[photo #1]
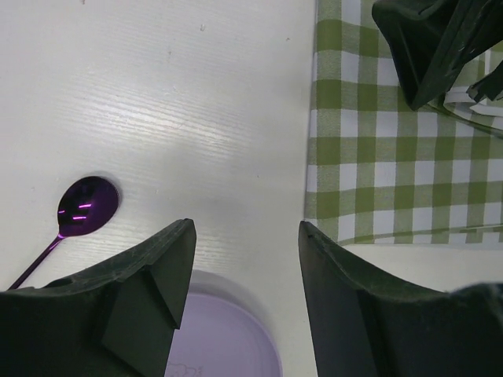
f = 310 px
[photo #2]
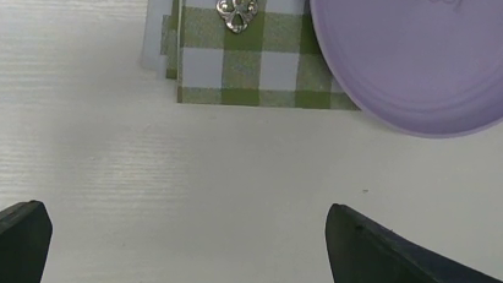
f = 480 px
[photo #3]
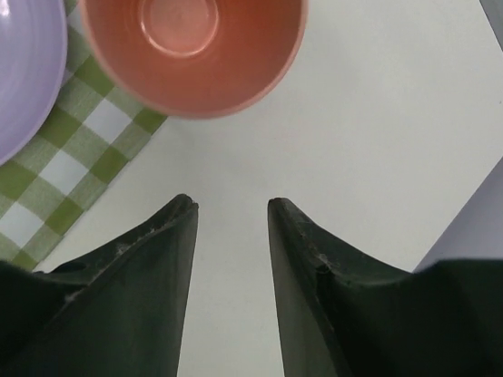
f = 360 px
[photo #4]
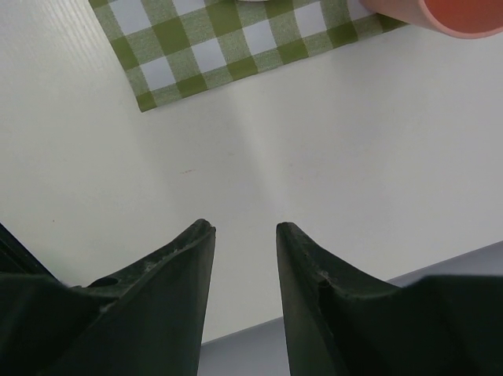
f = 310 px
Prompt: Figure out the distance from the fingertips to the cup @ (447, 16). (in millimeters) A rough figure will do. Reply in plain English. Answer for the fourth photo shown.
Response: The Euclidean distance from the gripper fingertips to the cup @ (447, 16) is 207mm.

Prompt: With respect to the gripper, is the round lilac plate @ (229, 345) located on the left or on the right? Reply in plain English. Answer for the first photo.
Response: To grasp the round lilac plate @ (229, 345), the jaws have to slide left.

